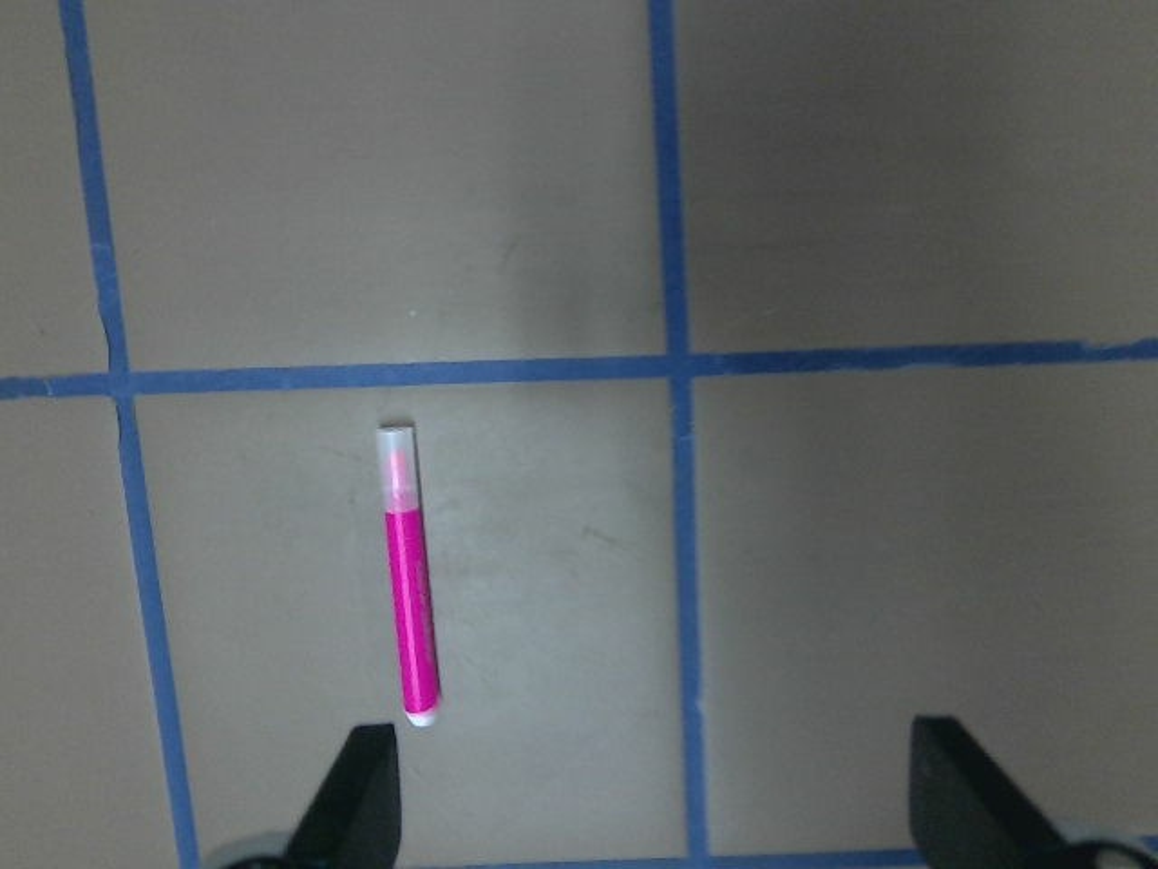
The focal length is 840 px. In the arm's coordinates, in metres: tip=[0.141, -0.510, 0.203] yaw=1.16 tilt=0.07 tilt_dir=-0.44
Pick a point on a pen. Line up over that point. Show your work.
Pen: at (395, 439)
Where the gripper would land: (614, 490)
Offset right in the image: about -0.091 m
Offset up in the image: about 0.024 m
Image right, in the arm's axes = (cos(yaw), sin(yaw)) = (cos(1.16), sin(1.16)) = (0.399, 0.917)
Image up, in the arm's axes = (-sin(yaw), cos(yaw)) = (-0.917, 0.399)
Move = offset right * image right + offset up * image up = -0.091 * (0.399, 0.917) + 0.024 * (-0.917, 0.399) = (-0.058, -0.074) m
Target = tip + move = (0.141, -0.510) + (-0.058, -0.074) = (0.083, -0.584) m
Length of the move = sqrt((-0.058)^2 + (-0.074)^2) = 0.094 m
Lined up before the move (within 0.02 m)? 0.094 >= 0.02, so no
